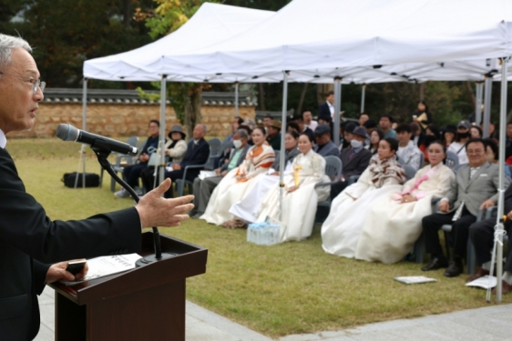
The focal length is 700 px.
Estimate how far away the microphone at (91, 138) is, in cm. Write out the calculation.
Edges: (56, 130), (136, 149)
Physical span across the view ≈ 26.9 cm
Apparent span = √((136 − 56)² + (149 − 130)²) = 82 px
Depth = focal length × physical span / apparent span = 700 × 26.9 / 82 = 229.6 cm
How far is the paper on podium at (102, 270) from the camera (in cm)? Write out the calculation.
Edges: (62, 281), (136, 261)
Physical span across the view ≈ 27.0 cm
Apparent span = √((136 − 62)² + (281 − 261)²) = 77 px
Depth = focal length × physical span / apparent span = 700 × 27.0 / 77 = 245.5 cm
